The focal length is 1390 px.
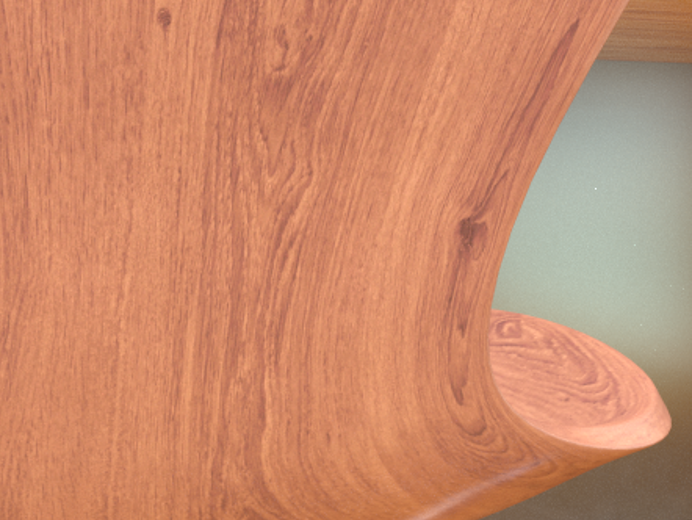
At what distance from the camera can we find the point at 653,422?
33 centimetres

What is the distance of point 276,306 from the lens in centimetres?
26

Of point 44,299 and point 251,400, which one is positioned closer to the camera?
point 44,299

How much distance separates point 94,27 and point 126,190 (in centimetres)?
3

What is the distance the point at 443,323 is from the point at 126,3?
9cm

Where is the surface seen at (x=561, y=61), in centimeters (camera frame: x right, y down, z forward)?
(4, -4, 27)

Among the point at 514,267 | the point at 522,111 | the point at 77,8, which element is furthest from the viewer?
the point at 514,267

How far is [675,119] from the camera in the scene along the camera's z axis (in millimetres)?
1630

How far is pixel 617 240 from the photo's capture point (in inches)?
63.2

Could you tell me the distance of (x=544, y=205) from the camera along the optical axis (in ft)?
5.11

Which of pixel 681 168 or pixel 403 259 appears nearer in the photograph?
pixel 403 259

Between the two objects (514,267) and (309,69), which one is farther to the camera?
(514,267)

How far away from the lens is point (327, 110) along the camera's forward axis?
0.83 ft

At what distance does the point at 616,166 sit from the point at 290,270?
1.38 meters

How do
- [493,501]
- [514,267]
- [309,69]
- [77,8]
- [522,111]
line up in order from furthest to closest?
1. [514,267]
2. [493,501]
3. [522,111]
4. [309,69]
5. [77,8]

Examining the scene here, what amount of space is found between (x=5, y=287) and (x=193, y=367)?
0.04 meters

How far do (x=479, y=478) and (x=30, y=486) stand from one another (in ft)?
0.32

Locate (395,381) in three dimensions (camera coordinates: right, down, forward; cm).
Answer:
(1, 2, 27)

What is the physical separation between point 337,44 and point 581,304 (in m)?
1.37

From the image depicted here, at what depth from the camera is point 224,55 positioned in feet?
0.79

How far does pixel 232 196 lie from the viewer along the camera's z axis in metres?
0.25

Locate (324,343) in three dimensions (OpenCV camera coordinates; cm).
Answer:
(0, 2, 26)

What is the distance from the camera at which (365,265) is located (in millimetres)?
263
